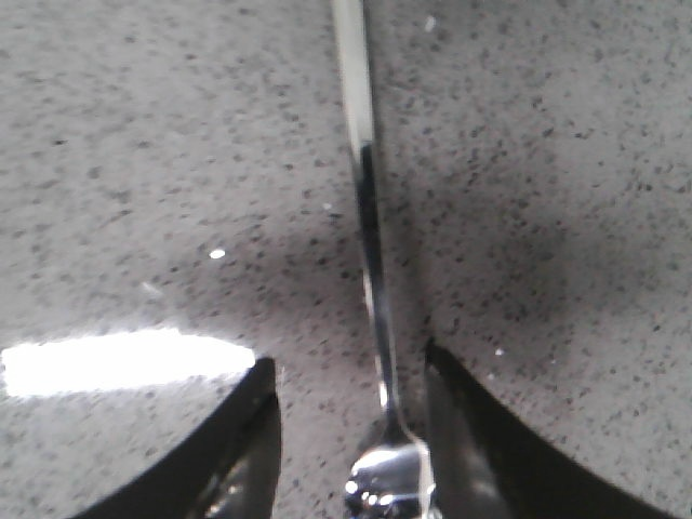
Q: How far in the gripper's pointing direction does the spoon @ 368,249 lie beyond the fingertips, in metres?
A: around 0.062 metres
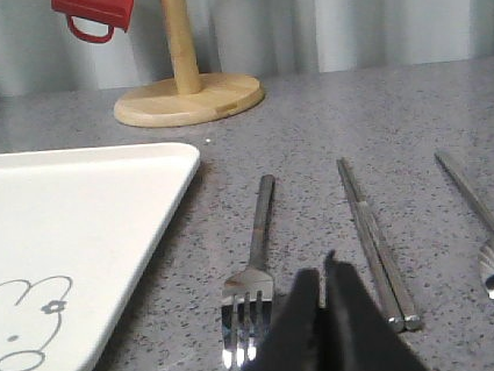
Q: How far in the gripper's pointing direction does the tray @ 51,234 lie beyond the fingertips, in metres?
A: around 0.214 metres
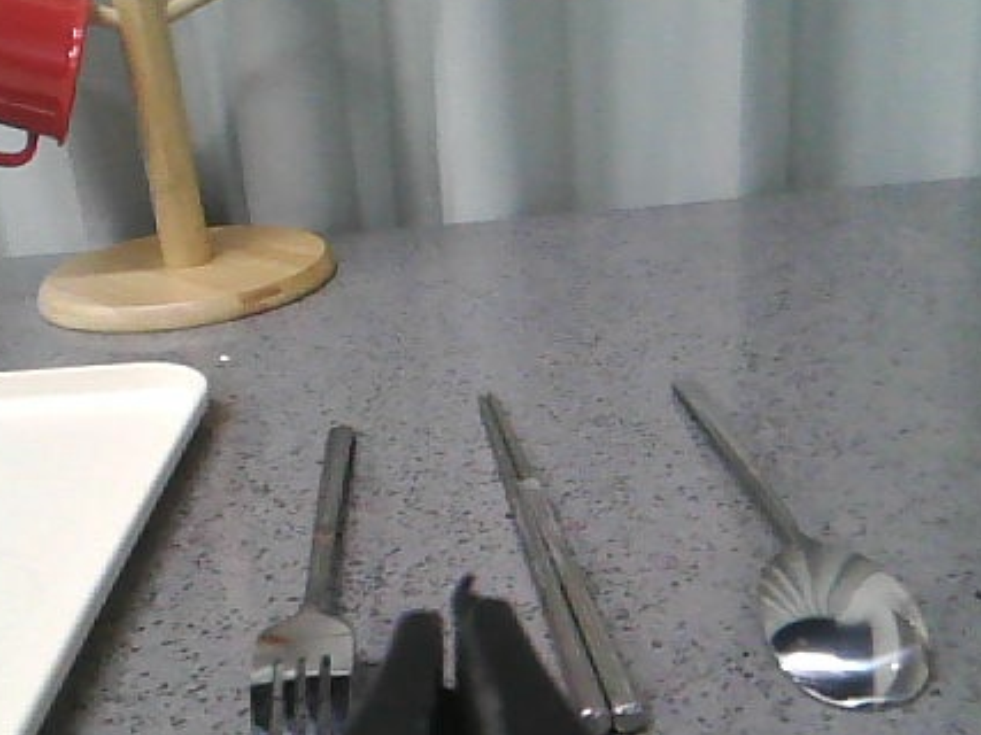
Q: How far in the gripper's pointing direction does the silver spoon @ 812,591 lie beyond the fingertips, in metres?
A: around 0.149 metres
